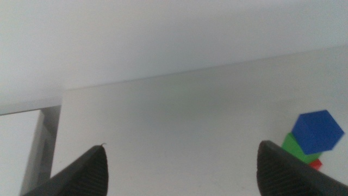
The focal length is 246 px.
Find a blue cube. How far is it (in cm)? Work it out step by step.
Pixel: (318, 131)
Edges: (306, 113), (328, 149)
Apparent size = √((328 − 306)² + (149 − 113)²) = 42 px
True size ≈ 7.0 cm
Depth = focal length × true size ÷ apparent size = 246 × 7.0 ÷ 42 = 41.0 cm
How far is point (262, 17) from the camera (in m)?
0.645
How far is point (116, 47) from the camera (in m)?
0.623
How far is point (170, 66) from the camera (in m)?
0.701
